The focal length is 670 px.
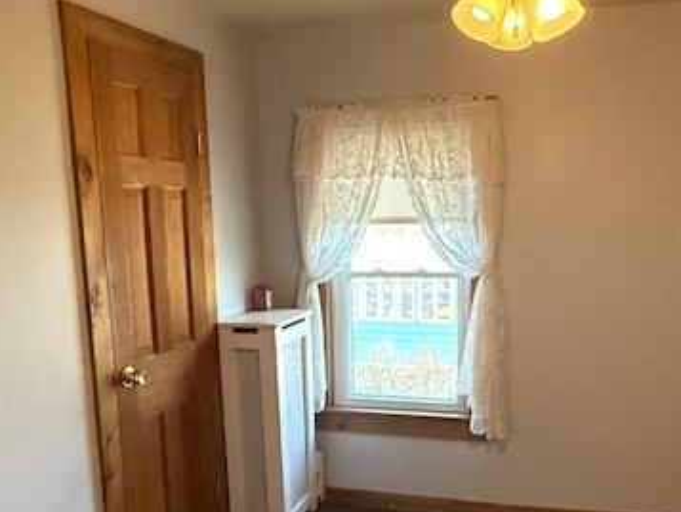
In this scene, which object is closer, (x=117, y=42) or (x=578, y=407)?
(x=117, y=42)

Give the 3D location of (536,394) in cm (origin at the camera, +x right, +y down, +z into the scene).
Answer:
(94, 66, 312)

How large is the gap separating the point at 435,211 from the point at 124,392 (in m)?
1.59

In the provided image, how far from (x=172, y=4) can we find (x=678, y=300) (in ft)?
8.01

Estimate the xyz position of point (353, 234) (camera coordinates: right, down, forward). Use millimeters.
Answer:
(70, -98, 3292)

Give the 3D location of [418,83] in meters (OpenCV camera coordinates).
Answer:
(0.37, -0.78, 3.20)

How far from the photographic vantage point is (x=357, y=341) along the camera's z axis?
11.4ft

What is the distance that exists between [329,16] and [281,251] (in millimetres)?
1125

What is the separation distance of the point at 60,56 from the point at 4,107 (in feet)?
0.94

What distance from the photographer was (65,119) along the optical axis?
87.7 inches

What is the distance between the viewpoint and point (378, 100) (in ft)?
10.7

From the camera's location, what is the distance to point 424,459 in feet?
10.9

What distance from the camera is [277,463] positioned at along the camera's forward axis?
2.96 metres

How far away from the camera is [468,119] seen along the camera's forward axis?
310 centimetres

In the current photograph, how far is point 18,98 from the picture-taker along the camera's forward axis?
2.06 metres

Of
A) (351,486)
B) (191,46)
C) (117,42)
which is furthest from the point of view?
(351,486)

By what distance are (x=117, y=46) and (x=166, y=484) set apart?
1632mm

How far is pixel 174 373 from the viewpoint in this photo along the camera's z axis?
2.69 m

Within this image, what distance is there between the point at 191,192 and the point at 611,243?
72.4 inches

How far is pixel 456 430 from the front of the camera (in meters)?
3.24

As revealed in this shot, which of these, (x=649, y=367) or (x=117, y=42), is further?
(x=649, y=367)

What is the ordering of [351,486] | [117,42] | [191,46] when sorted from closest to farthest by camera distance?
[117,42] → [191,46] → [351,486]
